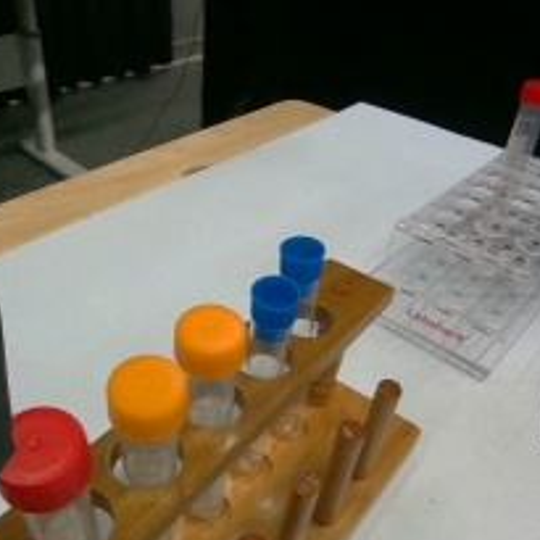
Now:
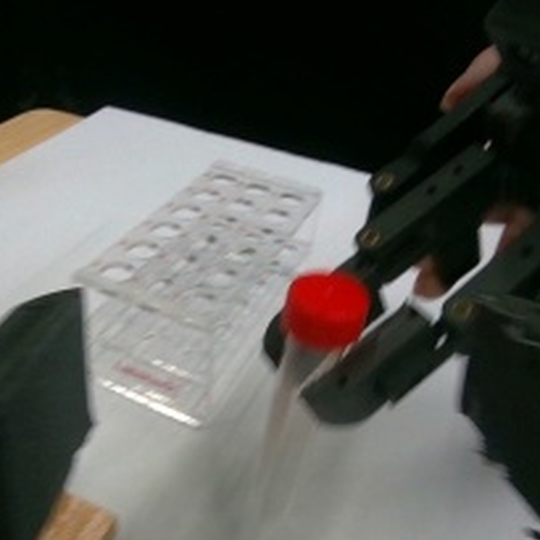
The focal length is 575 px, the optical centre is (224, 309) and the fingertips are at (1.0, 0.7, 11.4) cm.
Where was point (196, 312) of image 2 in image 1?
[506, 268]
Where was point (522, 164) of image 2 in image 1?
out of view
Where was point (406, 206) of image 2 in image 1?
out of view
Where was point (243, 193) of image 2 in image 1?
[536, 181]
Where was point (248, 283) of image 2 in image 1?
out of view
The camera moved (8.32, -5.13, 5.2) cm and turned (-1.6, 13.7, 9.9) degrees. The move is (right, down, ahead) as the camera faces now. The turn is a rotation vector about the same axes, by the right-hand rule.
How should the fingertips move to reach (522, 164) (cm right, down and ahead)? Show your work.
Same point in image 1: out of view, so can't triangulate
Depth by eye ~ 17.2 cm
Right of the camera = (x - centre x) * depth / focal length = (522 - 224) * 17.2 / 575 = 8.9 cm
Down from the camera = (y - centre y) * depth / focal length = (164 - 309) * 17.2 / 575 = -4.3 cm
Offset = (right, down, depth) - fingertips = (8.9, -4.3, 17.2) - (1.0, 0.7, 11.4) = (7.9, -5.0, 5.8) cm
Would closing now pinch that exact spot? no
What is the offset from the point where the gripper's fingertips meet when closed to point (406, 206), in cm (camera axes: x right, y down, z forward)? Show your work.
Same point in image 1: out of view, so can't triangulate
Depth by eye ~ 17.9 cm
Right of the camera = (x - centre x) * depth / focal length = (406 - 224) * 17.9 / 575 = 5.7 cm
Down from the camera = (y - centre y) * depth / focal length = (206 - 309) * 17.9 / 575 = -3.2 cm
Offset = (right, down, depth) - fingertips = (5.7, -3.2, 17.9) - (1.0, 0.7, 11.4) = (4.7, -3.9, 6.5) cm
Would closing now pinch that exact spot? no
